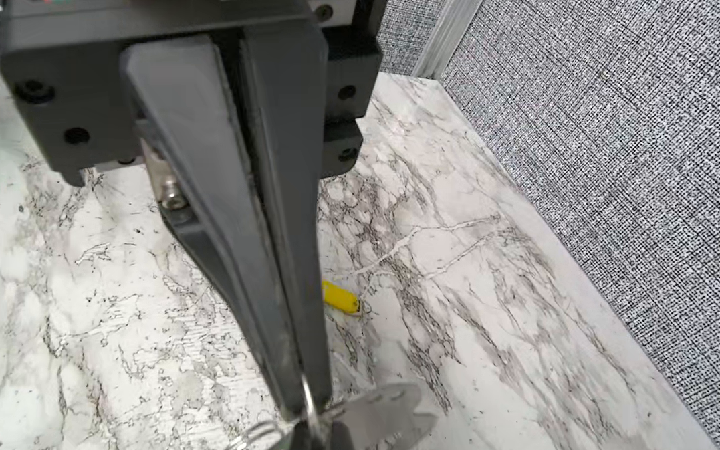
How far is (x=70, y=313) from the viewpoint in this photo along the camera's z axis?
0.334 m

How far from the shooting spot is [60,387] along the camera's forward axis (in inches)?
11.90

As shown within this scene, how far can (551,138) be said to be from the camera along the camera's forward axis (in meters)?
0.731

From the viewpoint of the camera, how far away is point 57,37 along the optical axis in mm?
88

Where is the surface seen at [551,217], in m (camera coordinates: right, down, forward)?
(0.296, -0.014, 0.732)

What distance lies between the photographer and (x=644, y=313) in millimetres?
628

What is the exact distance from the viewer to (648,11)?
0.608m

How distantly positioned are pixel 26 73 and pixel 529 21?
0.806 meters

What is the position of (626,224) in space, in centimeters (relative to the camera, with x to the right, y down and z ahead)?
(35.9, -0.4, 64.4)

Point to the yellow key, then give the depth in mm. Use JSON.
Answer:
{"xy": [341, 299], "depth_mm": 442}

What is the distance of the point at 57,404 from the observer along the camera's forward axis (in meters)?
0.295

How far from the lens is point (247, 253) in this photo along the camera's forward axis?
0.306 ft

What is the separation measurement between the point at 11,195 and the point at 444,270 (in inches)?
17.37

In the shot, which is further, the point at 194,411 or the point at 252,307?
the point at 194,411

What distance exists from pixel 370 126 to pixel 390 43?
0.274m

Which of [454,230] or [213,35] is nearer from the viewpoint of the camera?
[213,35]

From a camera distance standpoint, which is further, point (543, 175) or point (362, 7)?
point (543, 175)

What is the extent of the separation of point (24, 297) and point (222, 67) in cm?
33.1
